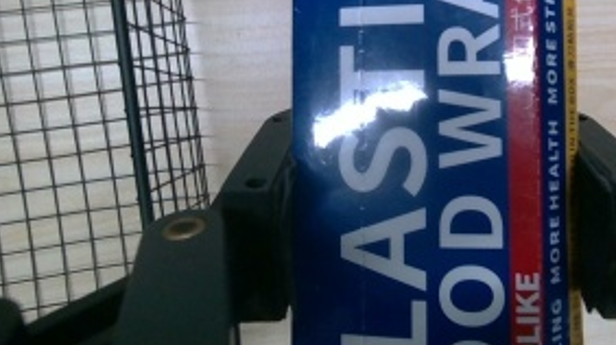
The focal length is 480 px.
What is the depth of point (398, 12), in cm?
7.8
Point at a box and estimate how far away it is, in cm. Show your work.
Location: (435, 105)
Endpoints: (293, 111), (573, 111)
Apparent span = 573 - 293 = 280 px
Actual span: about 4.6 cm
Distance from the camera = focal length * actual span / apparent span = 480 * 4.6 / 280 = 7.9 cm
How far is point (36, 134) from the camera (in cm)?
20.7
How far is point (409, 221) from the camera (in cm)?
7.6
